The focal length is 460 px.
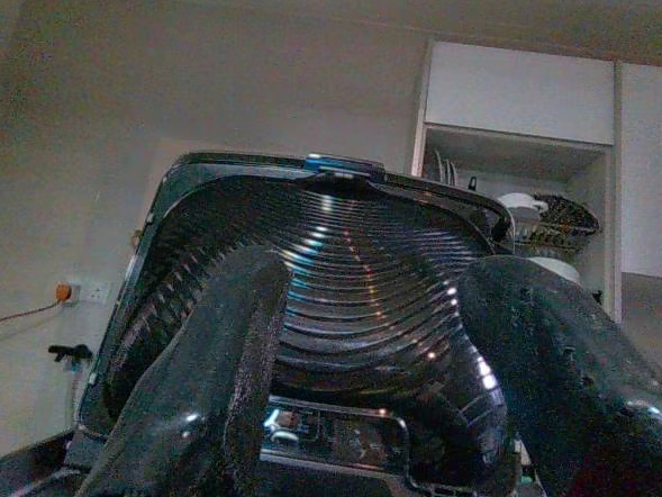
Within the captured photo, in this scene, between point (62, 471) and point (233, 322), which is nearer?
point (233, 322)

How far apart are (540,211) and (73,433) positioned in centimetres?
114.8

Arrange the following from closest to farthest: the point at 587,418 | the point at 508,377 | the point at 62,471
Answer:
the point at 587,418 → the point at 508,377 → the point at 62,471

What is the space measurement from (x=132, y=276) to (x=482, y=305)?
479mm

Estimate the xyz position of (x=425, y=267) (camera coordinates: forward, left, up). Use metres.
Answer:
(0.547, -0.114, -0.022)

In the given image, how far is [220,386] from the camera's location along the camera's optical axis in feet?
0.204

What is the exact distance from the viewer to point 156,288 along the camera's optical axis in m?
0.497

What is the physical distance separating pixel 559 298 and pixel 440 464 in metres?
0.452

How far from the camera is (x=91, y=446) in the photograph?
0.414 meters

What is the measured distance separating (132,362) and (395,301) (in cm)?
28.6

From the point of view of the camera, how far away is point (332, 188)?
58.7 centimetres

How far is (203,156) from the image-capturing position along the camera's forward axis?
0.587 m

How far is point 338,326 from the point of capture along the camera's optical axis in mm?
501

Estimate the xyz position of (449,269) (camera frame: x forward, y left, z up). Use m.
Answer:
(0.546, -0.143, -0.025)

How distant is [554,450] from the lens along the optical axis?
0.229 feet

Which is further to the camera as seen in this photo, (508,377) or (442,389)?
(442,389)

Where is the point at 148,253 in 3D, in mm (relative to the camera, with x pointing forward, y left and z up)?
(512, 204, -5)

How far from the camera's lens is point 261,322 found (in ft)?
0.253

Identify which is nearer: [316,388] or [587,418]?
[587,418]

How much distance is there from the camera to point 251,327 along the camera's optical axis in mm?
72

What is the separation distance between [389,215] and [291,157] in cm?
15.1

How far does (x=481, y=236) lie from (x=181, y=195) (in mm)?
381

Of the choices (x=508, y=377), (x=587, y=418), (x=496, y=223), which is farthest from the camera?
(x=496, y=223)
